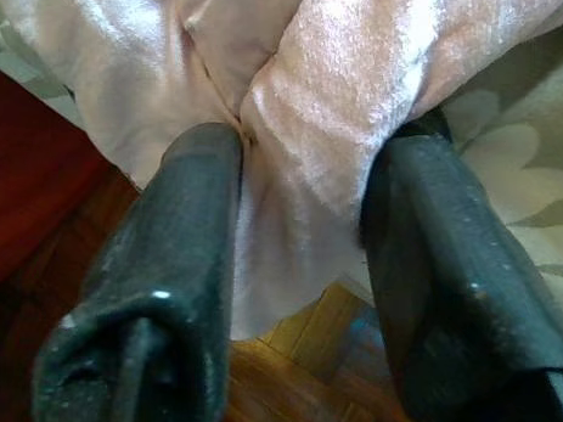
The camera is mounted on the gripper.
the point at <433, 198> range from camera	6.2 centimetres
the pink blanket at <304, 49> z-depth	7.4 centimetres
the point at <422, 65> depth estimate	7.0 centimetres
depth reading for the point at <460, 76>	7.1 centimetres
